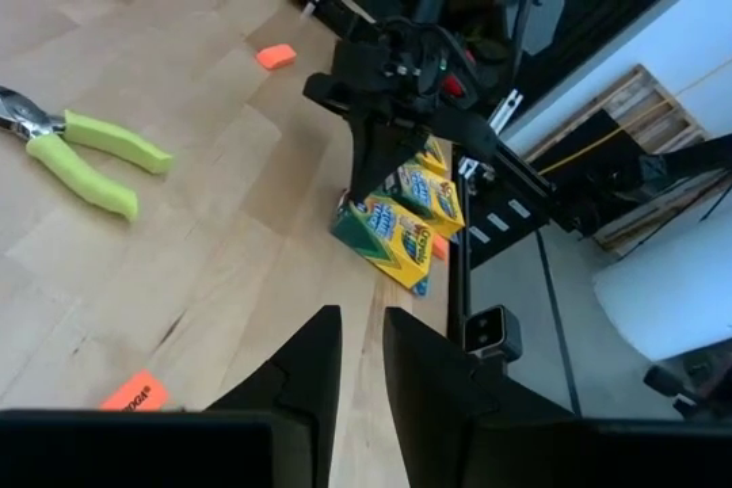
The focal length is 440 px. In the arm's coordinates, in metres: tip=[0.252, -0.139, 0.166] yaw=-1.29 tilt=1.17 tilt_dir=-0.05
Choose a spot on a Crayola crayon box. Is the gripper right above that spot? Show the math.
Crayola crayon box: pixel (385, 232)
Where the gripper would land: (127, 470)
Gap right in the image: about 0.168 m
Gap up in the image: about 0.225 m
Image right, in the arm's axes = (cos(yaw), sin(yaw)) = (cos(-1.29), sin(-1.29)) = (0.277, -0.961)
Image up, in the arm's axes = (-sin(yaw), cos(yaw)) = (0.961, 0.277)
Move = gap right * image right + gap up * image up = 0.168 * (0.277, -0.961) + 0.225 * (0.961, 0.277) = (0.263, -0.099) m
Goal = tip + move = (0.252, -0.139) + (0.263, -0.099) = (0.515, -0.238) m
Distance to move = sqrt(0.263^2 + (-0.099)^2) = 0.281 m
Lined up (within 0.02 m)? 0.281 >= 0.02, so no
